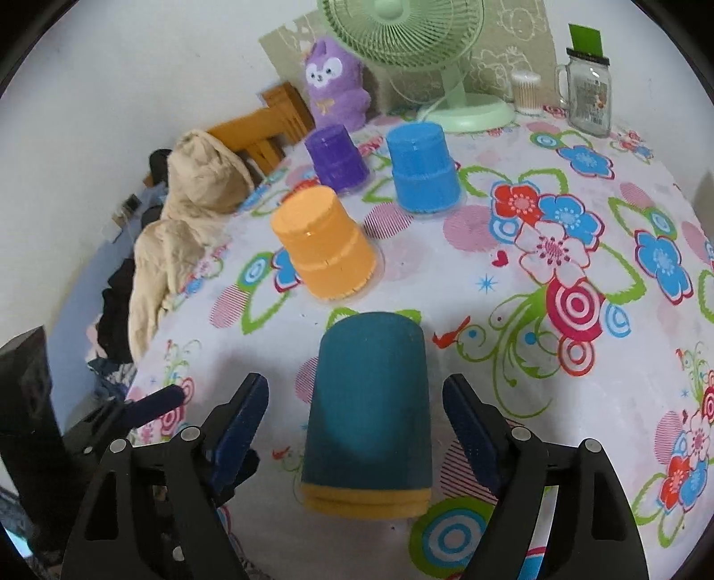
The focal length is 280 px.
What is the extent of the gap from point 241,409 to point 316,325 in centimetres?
14.3

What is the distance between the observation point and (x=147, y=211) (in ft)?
2.67

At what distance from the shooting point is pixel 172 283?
0.44 m

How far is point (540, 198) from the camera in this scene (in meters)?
0.21

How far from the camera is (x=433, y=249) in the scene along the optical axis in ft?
0.75

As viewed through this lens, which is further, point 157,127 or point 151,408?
point 157,127

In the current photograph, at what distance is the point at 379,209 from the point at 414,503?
266 mm

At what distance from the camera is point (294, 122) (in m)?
0.54

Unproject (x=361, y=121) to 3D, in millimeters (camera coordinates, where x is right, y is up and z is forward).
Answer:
(12, 359, 449)

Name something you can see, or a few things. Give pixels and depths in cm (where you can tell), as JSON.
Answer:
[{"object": "blue cup", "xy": [422, 167], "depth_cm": 21.0}, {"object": "purple cup", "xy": [337, 159], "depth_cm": 28.8}, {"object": "orange cup", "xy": [324, 243], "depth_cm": 18.8}, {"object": "glass mug jar", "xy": [589, 96]}, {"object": "teal cup", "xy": [371, 411], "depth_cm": 11.5}, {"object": "flower-printed tablecloth", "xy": [558, 250], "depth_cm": 17.7}]

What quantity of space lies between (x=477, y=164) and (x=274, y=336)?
29.5 centimetres

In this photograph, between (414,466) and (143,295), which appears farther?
(143,295)

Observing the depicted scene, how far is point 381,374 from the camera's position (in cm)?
12.6

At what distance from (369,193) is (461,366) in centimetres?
23.0

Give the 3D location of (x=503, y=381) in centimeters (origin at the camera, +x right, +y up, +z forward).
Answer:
(9.2, -4.8, 14.9)

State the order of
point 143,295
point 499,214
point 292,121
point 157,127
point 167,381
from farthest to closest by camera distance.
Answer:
point 157,127 → point 292,121 → point 143,295 → point 167,381 → point 499,214

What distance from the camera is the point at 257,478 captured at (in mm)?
168

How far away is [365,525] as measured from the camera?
0.13 meters
